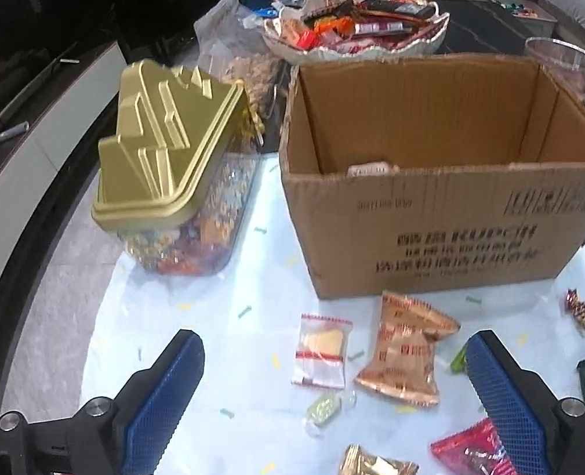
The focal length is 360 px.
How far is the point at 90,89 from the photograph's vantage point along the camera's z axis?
1.208m

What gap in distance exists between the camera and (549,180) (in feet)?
0.561

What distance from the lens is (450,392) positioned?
0.239 meters

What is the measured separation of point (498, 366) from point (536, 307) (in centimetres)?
24.2

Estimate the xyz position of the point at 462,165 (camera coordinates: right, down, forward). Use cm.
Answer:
(18.3, -7.9, 35.0)

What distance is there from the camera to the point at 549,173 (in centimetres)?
16.7

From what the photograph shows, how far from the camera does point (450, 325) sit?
0.236 m

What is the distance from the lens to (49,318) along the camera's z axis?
928 millimetres

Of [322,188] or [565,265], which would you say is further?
[565,265]

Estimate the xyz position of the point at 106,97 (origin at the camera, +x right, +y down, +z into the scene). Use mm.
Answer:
(-825, -596, 1318)

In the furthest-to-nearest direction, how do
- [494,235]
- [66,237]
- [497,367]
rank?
[66,237] → [494,235] → [497,367]

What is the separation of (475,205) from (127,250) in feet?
1.083

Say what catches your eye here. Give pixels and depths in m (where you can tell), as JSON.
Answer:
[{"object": "open cardboard box", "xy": [450, 185], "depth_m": 0.185}, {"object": "copper bag", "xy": [406, 351], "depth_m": 0.235}, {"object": "gold sweet", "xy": [377, 472], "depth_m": 0.209}, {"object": "red packet", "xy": [479, 466], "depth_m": 0.181}, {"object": "clear biscuit packet", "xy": [320, 351]}, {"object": "pale cloth", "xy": [253, 283], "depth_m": 0.343}]

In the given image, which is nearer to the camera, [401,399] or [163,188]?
[401,399]

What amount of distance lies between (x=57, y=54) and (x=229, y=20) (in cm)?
134.4

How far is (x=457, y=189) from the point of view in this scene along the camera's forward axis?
187 millimetres

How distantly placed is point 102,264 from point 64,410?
0.463 meters

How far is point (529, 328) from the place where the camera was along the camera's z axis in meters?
0.250
